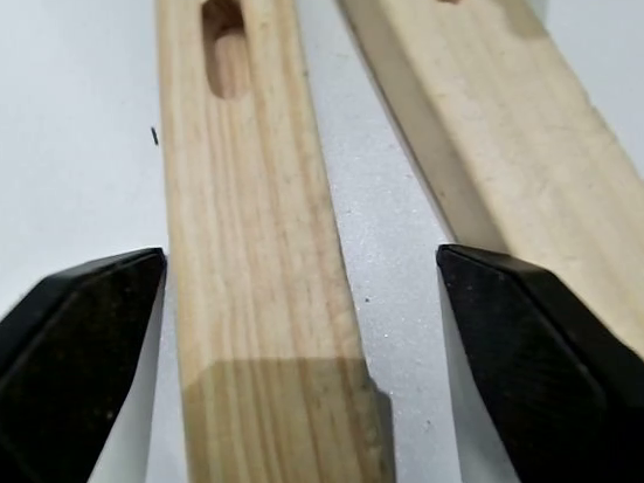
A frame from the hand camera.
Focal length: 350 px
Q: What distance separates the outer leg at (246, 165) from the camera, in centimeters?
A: 8.9 cm
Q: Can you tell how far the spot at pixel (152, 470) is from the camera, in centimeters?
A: 8.8 cm
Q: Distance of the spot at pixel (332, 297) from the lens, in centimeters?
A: 7.7 cm
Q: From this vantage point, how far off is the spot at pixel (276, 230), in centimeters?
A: 8.3 cm
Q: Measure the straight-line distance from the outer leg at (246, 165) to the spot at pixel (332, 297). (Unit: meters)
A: 0.040 m
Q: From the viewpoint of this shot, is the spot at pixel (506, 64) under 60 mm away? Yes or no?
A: No
